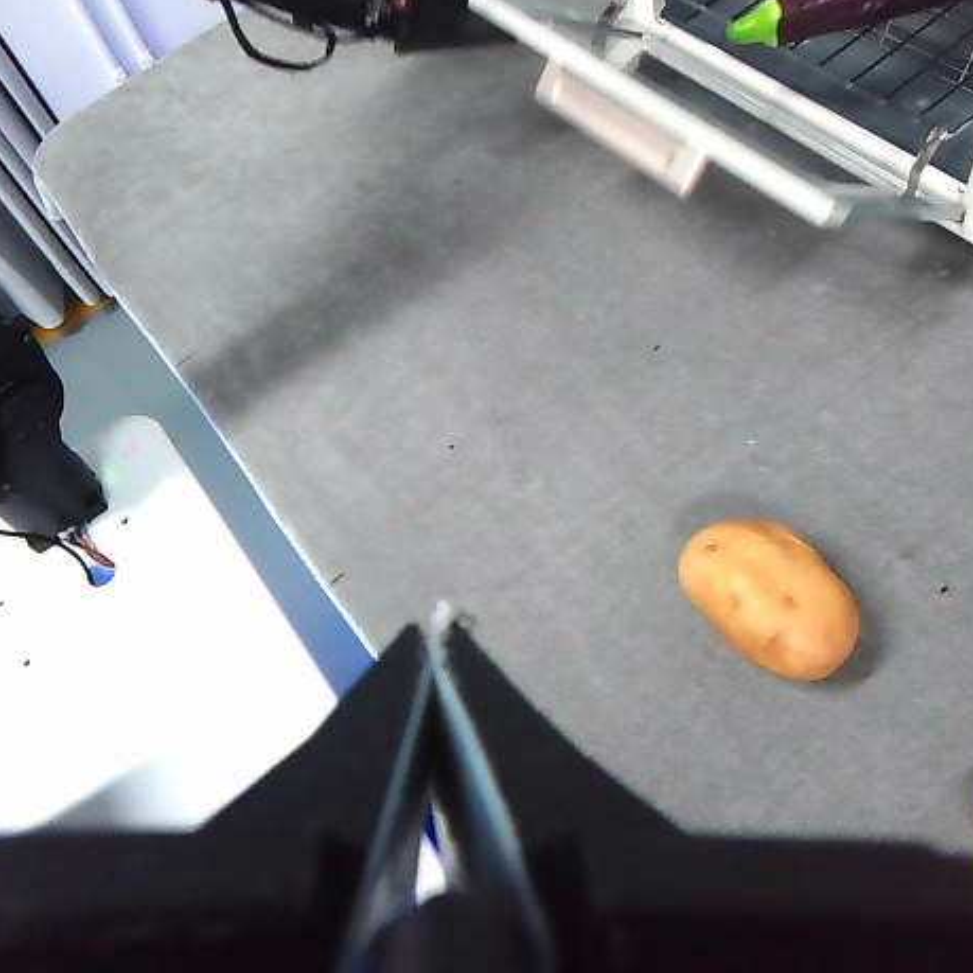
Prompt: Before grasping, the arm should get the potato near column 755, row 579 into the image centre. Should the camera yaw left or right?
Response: right

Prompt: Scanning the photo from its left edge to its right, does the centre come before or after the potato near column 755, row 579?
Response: before

